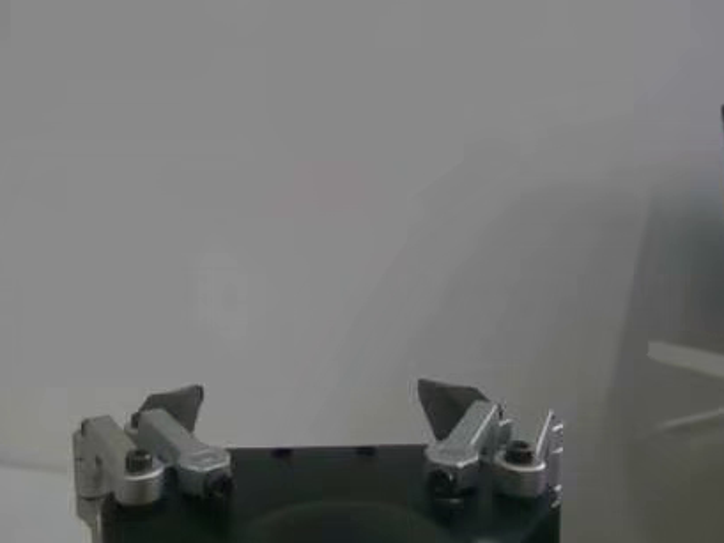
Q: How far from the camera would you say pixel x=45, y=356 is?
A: Looks like 19.6in.
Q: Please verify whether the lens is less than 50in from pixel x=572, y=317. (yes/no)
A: Yes.
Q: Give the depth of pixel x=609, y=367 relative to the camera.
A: It's 26.6in away.
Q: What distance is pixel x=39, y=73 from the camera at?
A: Depth: 18.8in.
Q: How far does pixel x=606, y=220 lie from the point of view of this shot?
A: About 26.3in from the camera.
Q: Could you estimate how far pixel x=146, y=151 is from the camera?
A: About 20.2in.
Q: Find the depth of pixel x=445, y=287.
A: Looks like 24.2in.
